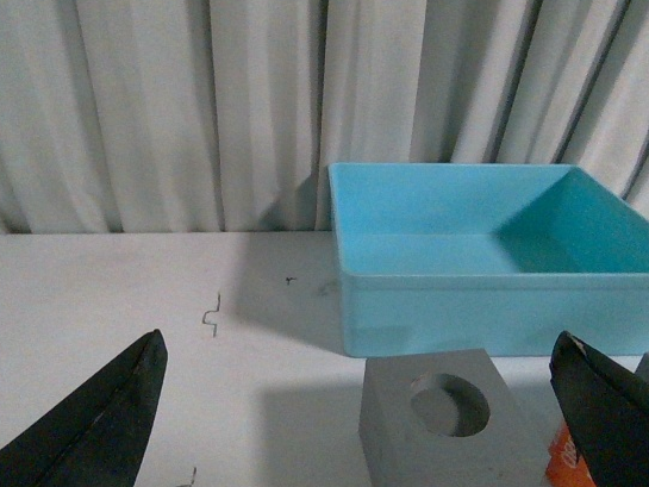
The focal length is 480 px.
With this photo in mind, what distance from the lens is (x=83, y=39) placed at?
0.478 meters

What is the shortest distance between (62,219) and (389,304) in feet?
1.469

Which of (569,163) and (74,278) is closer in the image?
(74,278)

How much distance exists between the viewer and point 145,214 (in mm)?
610

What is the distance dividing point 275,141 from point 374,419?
35.3cm

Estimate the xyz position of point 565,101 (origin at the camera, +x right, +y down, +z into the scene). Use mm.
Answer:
(281, -166, 561)

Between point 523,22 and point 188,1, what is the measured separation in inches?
14.14

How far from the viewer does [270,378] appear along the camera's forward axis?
16.73 inches

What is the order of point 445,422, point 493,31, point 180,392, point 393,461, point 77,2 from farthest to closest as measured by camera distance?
point 493,31 → point 77,2 → point 180,392 → point 445,422 → point 393,461

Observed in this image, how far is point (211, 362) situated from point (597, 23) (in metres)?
0.530

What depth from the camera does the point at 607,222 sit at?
1.771 ft

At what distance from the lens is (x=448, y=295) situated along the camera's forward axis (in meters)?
0.399

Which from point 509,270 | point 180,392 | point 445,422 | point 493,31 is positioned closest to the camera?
point 445,422

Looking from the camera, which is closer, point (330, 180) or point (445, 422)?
point (445, 422)

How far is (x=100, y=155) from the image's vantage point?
563 millimetres

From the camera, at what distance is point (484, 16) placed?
0.509 metres

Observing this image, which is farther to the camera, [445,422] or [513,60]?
[513,60]

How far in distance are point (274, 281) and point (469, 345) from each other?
8.78 inches

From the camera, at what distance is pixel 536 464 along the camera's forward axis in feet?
0.912

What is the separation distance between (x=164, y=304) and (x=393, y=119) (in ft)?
1.084

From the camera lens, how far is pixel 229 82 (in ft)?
1.663

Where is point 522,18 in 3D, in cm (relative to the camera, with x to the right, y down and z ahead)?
(21.4, -24.4, 51.6)

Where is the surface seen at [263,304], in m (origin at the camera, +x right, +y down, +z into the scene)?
(-0.066, 0.065, 0.512)
